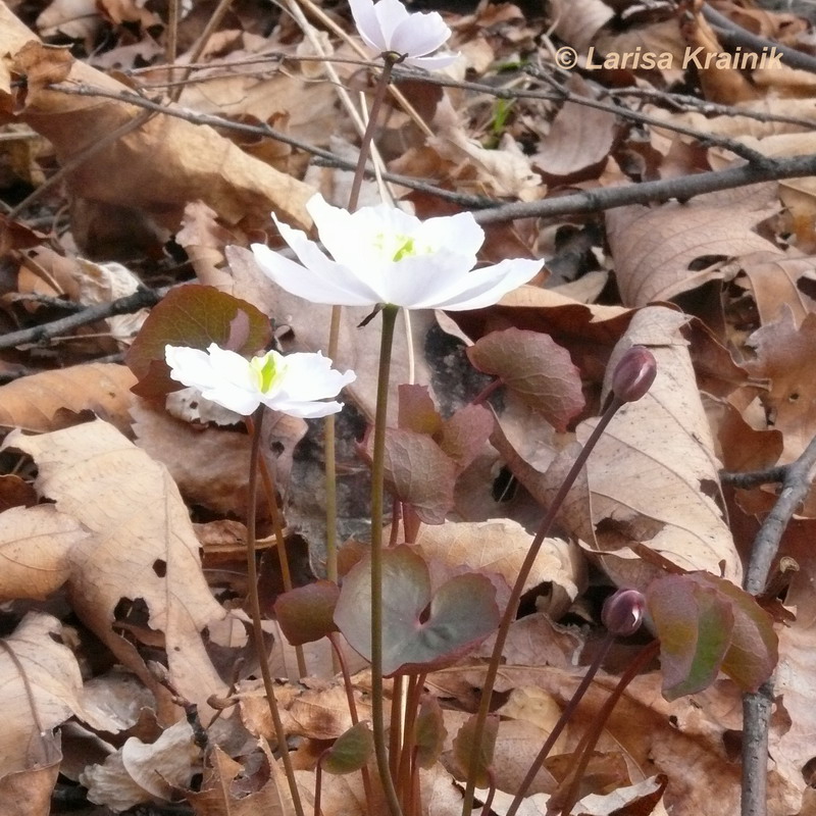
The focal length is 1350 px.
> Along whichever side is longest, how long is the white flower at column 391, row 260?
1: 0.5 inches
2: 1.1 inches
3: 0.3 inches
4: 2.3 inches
2
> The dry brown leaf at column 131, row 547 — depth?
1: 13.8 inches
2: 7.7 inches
2
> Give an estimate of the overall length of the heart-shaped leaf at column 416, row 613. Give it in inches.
0.7 inches
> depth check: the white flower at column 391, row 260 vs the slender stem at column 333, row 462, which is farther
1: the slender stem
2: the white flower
1
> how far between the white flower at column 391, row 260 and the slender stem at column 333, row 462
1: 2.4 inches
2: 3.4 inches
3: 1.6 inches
1
